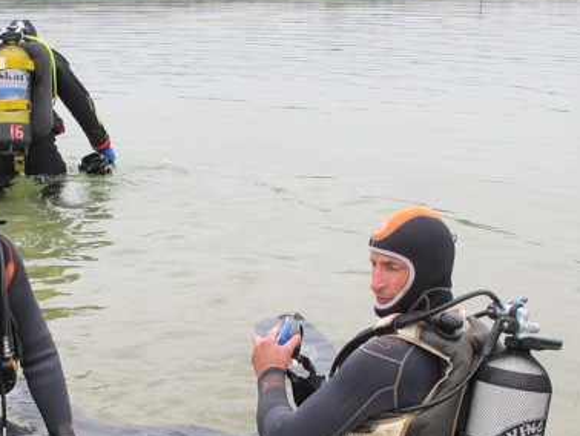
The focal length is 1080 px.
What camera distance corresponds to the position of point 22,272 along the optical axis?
434cm

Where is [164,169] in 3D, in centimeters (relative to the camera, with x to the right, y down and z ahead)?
(-132, -51, 1146)

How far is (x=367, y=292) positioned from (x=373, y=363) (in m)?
3.65

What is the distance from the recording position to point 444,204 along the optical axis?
10.1 m

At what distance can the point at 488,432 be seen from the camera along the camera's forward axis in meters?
3.79

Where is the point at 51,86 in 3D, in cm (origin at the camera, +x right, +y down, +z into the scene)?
(-212, -117, 960)

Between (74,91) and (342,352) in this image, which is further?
(74,91)

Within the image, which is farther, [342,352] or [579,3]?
[579,3]

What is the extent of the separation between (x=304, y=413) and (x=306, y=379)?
2.24 feet

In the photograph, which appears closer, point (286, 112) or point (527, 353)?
point (527, 353)

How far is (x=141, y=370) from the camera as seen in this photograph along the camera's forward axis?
19.7 ft

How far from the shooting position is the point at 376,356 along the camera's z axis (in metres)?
3.86

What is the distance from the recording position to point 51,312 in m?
6.89

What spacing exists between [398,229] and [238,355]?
255cm

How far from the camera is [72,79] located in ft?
32.3

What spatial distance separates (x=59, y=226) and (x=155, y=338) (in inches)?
114

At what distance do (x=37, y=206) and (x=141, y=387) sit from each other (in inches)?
171

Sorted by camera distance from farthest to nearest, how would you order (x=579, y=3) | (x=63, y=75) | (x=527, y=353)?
(x=579, y=3) > (x=63, y=75) > (x=527, y=353)

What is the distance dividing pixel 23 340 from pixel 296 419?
1.24m

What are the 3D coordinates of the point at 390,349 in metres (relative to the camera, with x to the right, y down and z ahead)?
(0.36, 0.47, 3.87)

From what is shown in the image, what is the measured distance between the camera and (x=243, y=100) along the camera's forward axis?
16.3m

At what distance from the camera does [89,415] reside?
17.6ft

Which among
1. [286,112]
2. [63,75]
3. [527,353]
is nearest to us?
[527,353]
